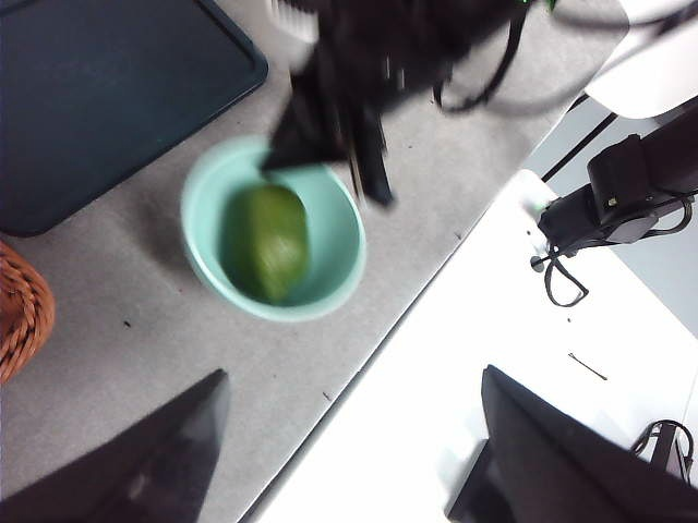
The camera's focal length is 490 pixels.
[request] Relative to the basket located at 27,305, is the bowl located at 226,171 on the left or the right in the image?
[reply] right
[request] On screen, must the bowl located at 226,171 move down or up to reach the basket located at 27,305?
[reply] down
